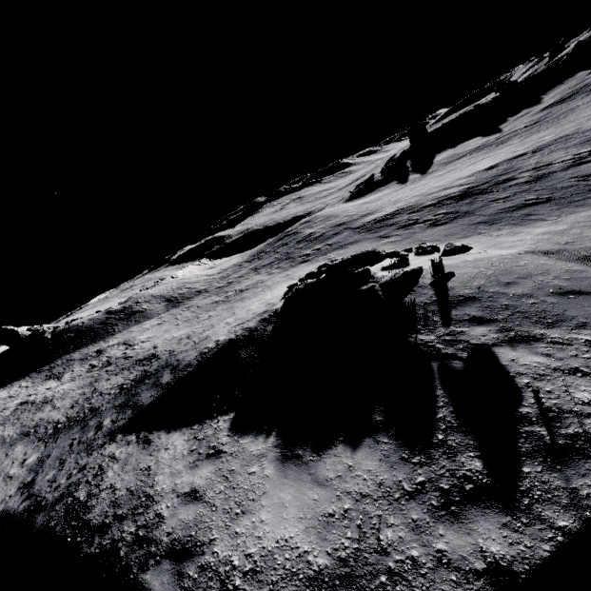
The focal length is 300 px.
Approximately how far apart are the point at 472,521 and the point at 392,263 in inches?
401

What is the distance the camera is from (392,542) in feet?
14.6

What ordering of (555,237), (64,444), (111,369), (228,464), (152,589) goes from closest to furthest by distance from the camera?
(152,589)
(228,464)
(555,237)
(64,444)
(111,369)

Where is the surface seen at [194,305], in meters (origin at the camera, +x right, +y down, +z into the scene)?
(-9.07, 0.84, 27.41)

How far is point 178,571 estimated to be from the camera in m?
5.39

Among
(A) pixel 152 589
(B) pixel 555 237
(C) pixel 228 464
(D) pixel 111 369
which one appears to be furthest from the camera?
(D) pixel 111 369

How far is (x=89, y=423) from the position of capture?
13667 mm

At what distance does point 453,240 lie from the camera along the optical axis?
13755mm

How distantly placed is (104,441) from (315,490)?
941cm

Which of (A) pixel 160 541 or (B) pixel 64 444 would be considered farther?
(B) pixel 64 444

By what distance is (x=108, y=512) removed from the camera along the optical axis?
7350mm

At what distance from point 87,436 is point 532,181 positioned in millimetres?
24127

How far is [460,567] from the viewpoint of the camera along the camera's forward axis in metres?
3.89

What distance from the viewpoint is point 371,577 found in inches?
165

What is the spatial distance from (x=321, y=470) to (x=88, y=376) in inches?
864

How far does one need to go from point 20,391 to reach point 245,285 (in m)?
20.2

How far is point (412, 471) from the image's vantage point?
5192 mm

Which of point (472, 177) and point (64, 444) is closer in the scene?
point (64, 444)

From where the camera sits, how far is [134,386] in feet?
49.6

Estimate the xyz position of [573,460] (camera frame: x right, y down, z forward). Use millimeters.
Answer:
(3954, 2340, 4322)

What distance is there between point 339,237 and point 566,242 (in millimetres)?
14313

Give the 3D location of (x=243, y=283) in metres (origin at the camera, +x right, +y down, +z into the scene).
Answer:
(-4.43, -1.06, 25.79)

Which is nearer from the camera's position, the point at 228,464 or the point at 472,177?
the point at 228,464
